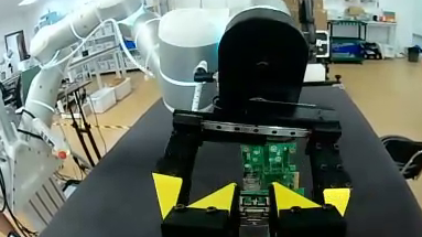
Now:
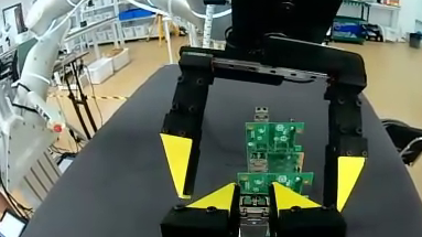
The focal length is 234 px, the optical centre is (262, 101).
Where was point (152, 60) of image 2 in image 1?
[153, 89]
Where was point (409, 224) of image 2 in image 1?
[410, 235]
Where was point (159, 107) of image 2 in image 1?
[160, 136]
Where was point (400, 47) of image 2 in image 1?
[399, 63]
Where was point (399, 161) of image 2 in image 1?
[399, 176]
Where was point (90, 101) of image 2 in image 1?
[94, 130]
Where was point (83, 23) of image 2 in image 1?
[84, 53]
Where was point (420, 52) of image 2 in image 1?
[419, 65]
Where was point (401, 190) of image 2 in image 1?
[401, 202]
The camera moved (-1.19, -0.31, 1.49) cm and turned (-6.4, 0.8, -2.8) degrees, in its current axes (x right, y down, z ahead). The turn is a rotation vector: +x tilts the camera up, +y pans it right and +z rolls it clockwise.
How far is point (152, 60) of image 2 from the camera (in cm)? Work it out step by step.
In image 1: (153, 89)
Lens distortion: too large to triangulate
Estimated depth ~ 319.2 cm
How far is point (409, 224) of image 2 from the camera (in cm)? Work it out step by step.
In image 1: (410, 235)
Lens distortion: too large to triangulate
Estimated depth ~ 26.2 cm
